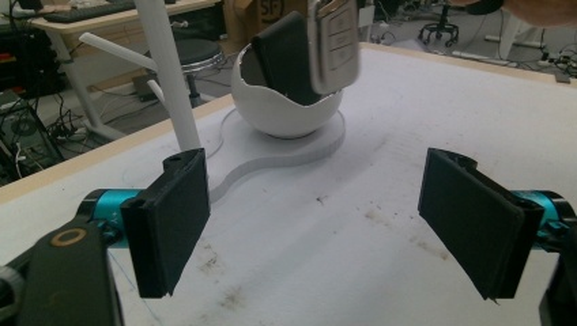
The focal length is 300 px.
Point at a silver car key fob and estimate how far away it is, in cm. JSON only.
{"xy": [332, 44], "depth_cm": 22.2}
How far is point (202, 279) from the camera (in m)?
0.23
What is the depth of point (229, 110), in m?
0.47
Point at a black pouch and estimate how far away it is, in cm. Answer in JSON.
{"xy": [283, 57], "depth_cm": 32.7}
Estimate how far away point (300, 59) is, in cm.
35.1
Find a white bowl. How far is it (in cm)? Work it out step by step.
Location: (283, 107)
Edge pixels: (231, 77), (324, 123)
Size in pixels = sqrt((324 - 231)^2 + (123 - 77)^2) = 104 px
True size: about 11.6 cm
Distance = focal length * true size / size in pixels = 300 * 11.6 / 104 = 33.5 cm
